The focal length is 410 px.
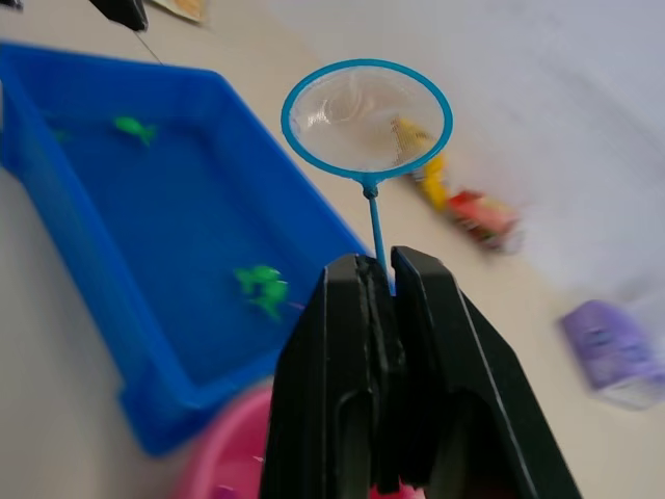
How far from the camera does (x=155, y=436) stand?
22.3 centimetres

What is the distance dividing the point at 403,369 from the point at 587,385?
602 mm

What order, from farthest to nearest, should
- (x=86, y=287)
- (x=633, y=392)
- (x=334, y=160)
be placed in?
(x=633, y=392) > (x=86, y=287) > (x=334, y=160)

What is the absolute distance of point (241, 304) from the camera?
12.06 inches

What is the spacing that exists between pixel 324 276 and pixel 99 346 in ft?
0.761

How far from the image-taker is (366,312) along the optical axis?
67 mm

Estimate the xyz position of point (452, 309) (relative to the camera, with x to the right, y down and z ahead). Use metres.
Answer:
(0.019, 0.010, 0.066)

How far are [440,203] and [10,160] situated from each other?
544mm

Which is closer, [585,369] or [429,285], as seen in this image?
[429,285]

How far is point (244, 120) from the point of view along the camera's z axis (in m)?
0.375

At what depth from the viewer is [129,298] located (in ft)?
0.696

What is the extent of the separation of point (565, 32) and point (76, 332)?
753mm

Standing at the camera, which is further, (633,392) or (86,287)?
(633,392)

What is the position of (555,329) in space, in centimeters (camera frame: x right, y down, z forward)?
(32.7, 12.2, 59.3)

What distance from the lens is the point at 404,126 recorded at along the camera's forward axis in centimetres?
18.4

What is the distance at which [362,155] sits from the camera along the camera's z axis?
0.593 ft

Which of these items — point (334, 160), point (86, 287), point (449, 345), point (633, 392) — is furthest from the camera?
point (633, 392)

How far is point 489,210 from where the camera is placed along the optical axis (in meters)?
0.648

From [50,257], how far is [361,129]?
0.759 ft

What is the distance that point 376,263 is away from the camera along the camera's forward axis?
8.2 cm

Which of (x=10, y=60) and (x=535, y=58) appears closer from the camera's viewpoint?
(x=10, y=60)

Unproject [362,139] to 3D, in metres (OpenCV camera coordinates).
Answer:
(0.013, -0.048, 0.183)

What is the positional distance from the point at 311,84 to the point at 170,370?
157mm
